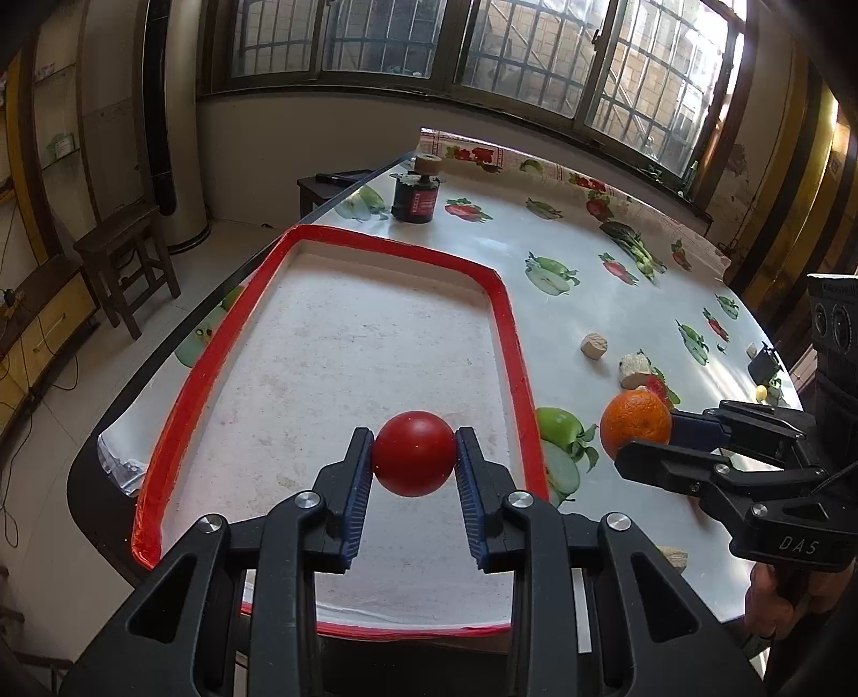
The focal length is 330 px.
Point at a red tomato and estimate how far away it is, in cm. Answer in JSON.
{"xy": [413, 453], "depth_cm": 10.8}
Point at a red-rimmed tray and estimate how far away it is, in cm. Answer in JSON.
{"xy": [504, 301], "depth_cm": 29.2}
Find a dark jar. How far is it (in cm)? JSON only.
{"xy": [416, 196], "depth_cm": 39.5}
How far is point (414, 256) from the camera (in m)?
0.314
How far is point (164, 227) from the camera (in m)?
1.401
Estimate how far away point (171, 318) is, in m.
1.206
